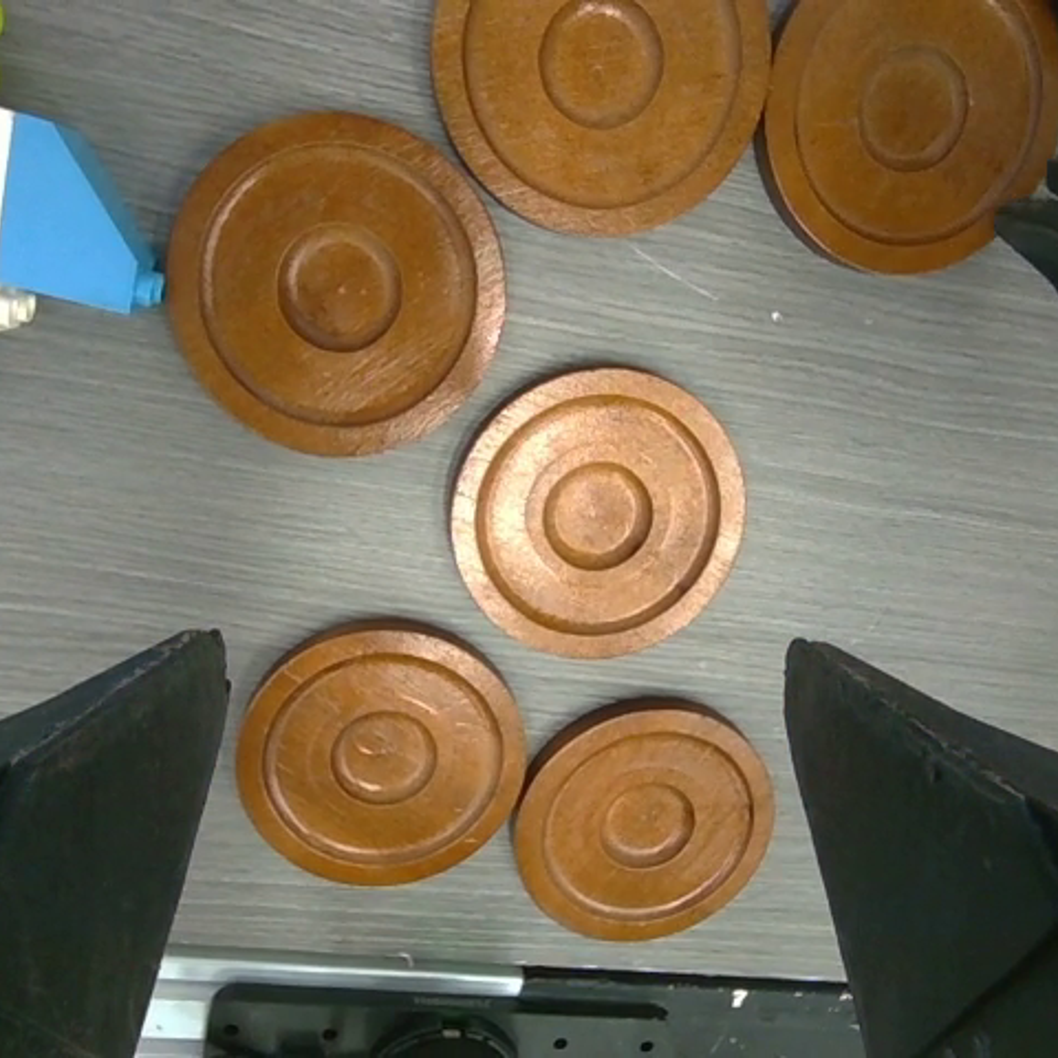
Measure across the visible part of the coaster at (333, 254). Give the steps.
True span ≈ 10.8 cm
Edges: (336, 115), (336, 455)
Span in the image = 455 − 115 = 340 px
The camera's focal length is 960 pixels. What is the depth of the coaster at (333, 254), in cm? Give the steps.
Depth = focal length × true span / span in the image = 960 × 10.8 / 340 = 30.5 cm
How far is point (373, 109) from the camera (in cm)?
30.5
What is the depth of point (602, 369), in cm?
33.2
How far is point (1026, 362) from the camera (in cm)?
36.5
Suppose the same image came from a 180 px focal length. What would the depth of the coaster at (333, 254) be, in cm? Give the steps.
Depth = focal length × true span / span in the image = 180 × 10.8 / 340 = 5.7 cm
